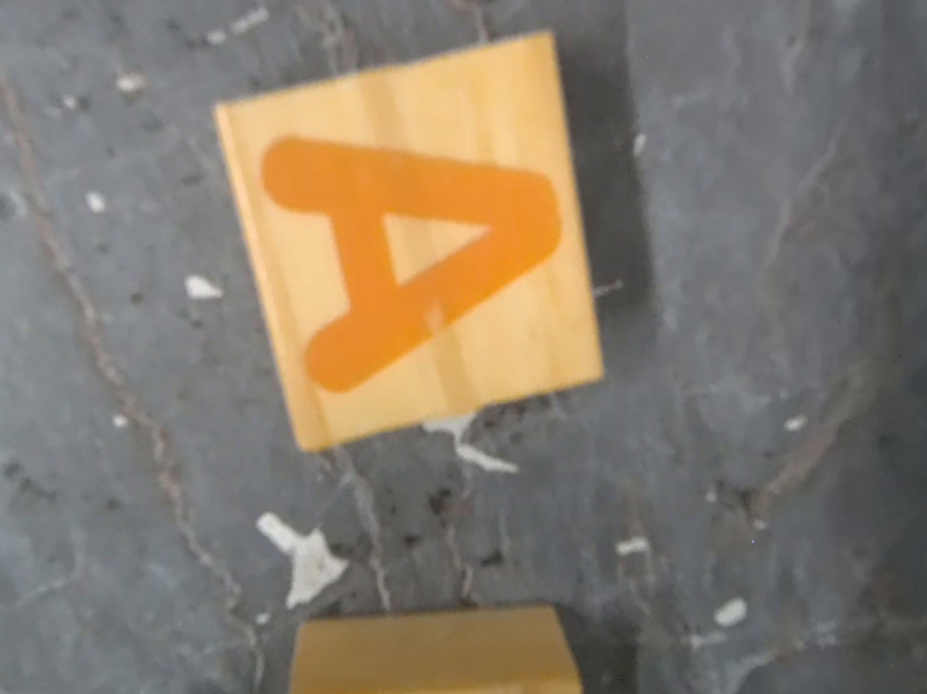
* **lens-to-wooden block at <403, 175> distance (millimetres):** 72
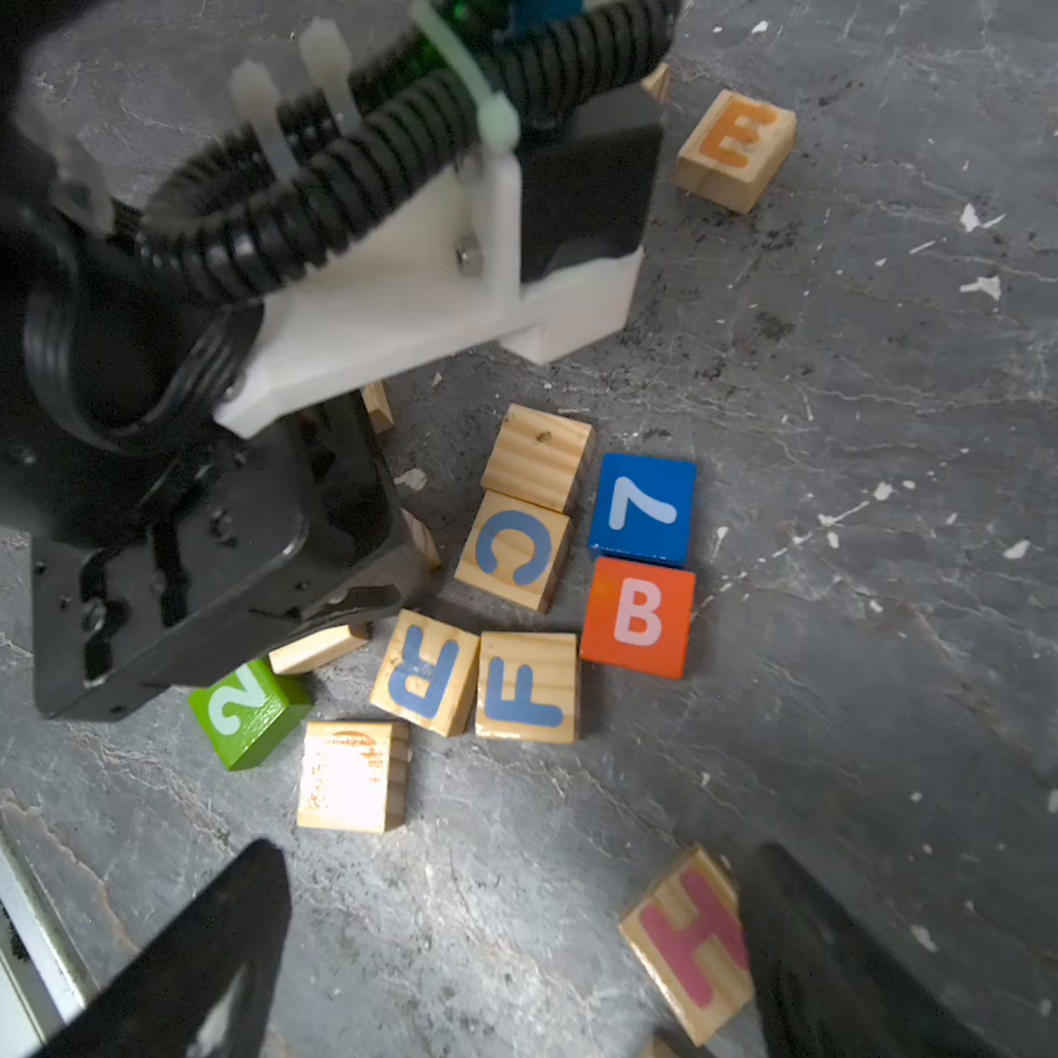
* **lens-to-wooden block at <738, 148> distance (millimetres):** 207
